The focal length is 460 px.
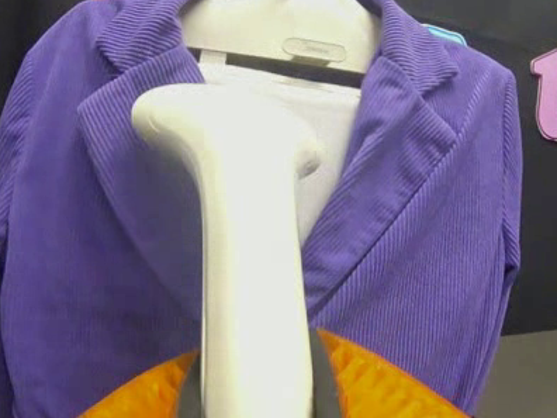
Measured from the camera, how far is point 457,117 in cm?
34.2

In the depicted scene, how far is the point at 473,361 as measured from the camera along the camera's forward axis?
13.61 inches

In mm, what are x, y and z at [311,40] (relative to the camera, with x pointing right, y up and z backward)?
(27, 149, -335)

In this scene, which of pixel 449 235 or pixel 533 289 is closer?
pixel 449 235

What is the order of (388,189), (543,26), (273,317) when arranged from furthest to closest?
(543,26)
(388,189)
(273,317)

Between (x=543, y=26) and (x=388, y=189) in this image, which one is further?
(x=543, y=26)

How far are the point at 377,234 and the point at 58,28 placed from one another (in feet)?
0.997

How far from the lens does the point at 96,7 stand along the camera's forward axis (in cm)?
31.3

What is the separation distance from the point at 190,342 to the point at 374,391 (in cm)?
20.9

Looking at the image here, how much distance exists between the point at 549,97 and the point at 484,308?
1.048 meters

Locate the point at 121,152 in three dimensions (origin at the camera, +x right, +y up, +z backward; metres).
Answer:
(-0.098, 0.039, -0.275)

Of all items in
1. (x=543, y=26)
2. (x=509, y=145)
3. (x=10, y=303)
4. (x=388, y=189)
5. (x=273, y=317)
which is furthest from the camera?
(x=543, y=26)

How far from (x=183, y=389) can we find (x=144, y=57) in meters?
0.255

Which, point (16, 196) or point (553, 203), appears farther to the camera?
point (553, 203)

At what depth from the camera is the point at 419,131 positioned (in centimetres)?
32.8

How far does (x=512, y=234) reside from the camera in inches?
13.89

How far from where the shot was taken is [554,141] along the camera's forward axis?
1.106 m

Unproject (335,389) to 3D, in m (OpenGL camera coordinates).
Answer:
(0.014, -0.051, -0.105)

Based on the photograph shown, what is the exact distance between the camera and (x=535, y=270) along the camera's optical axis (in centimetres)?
111.9

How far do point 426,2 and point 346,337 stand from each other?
1059 mm

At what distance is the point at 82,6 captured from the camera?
0.316 meters

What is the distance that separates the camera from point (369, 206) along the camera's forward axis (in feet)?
1.034

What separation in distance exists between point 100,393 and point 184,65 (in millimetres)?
272
